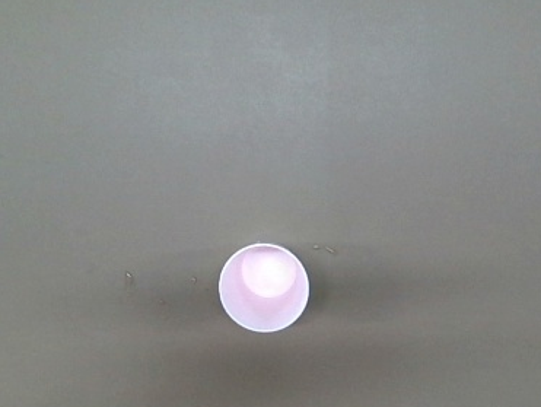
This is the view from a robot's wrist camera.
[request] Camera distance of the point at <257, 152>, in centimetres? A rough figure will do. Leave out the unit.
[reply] 55
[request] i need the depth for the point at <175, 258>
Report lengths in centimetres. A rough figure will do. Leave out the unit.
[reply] 56
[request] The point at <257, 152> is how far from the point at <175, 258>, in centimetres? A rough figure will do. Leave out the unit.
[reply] 13
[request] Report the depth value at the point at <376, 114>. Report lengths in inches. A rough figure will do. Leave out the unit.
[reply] 21
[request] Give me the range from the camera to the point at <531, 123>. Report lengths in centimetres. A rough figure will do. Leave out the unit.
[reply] 54
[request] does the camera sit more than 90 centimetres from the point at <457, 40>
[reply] no
